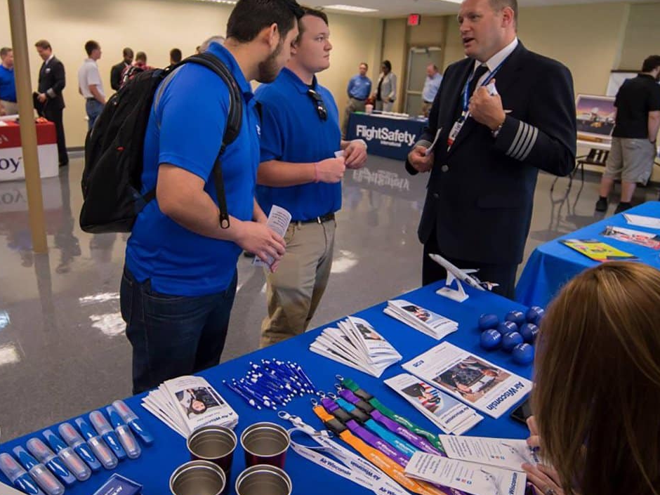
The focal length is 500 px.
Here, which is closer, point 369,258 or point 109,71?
point 369,258

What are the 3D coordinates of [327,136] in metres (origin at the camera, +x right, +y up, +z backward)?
(-0.01, 0.44, -1.99)

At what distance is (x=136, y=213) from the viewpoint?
1347mm

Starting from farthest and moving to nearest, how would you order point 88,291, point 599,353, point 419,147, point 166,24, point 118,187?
1. point 166,24
2. point 88,291
3. point 419,147
4. point 118,187
5. point 599,353

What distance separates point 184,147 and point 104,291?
8.25 ft

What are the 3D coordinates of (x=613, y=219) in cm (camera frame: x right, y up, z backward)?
(159, 16, -287)

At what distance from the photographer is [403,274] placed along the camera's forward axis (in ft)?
12.5

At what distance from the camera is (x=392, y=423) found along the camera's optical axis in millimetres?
1069

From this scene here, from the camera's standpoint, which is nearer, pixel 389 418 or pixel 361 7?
pixel 389 418

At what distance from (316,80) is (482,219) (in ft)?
2.83

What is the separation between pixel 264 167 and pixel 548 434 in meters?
1.32

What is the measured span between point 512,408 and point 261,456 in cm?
64

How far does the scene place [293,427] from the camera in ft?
3.38

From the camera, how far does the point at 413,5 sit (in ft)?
31.3

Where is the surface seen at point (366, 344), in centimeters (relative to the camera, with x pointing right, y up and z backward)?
(10, -25, -131)

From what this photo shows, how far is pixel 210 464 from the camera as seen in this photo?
30.4 inches

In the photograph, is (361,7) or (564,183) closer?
(564,183)

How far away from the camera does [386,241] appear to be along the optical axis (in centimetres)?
451

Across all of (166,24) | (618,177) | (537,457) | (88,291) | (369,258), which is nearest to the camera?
(537,457)

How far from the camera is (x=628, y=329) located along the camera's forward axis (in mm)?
732

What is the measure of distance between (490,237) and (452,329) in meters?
0.54

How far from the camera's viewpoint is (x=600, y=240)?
8.14ft

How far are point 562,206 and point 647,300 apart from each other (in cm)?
582
